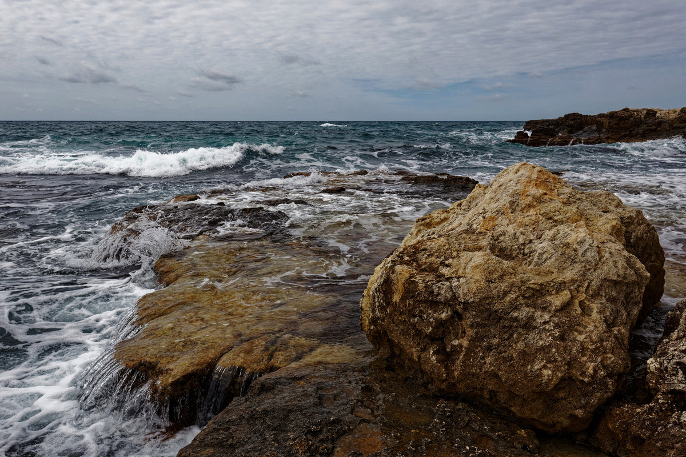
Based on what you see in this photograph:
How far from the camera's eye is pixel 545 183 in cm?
354

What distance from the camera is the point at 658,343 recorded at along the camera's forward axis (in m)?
2.67

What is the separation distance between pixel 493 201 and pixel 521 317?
131 centimetres

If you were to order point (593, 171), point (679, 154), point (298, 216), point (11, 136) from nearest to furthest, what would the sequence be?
1. point (298, 216)
2. point (593, 171)
3. point (679, 154)
4. point (11, 136)

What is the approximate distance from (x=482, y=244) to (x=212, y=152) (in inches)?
808

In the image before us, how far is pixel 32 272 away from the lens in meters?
6.40

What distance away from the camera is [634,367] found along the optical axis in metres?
2.79

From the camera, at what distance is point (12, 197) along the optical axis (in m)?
12.1

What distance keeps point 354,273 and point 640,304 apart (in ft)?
11.0

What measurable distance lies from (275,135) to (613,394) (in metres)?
32.7

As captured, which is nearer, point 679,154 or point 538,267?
point 538,267

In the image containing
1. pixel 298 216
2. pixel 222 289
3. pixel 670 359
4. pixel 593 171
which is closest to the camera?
pixel 670 359

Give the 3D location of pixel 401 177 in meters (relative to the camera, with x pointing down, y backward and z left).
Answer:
(-1.76, -14.31, -2.02)

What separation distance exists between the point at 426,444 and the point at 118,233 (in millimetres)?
6866

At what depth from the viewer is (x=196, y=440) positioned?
2.38m

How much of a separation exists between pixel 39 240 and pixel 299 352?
23.9ft

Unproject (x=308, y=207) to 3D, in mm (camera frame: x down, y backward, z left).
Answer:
(-496, -9773, 809)

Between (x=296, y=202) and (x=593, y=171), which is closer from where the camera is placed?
(x=296, y=202)

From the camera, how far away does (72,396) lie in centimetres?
363

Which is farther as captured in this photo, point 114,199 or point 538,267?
point 114,199

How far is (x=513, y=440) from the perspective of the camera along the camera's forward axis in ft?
7.59

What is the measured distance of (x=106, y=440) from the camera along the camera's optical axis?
3133 mm

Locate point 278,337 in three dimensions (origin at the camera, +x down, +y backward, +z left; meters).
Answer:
(0.98, -3.67, 0.57)
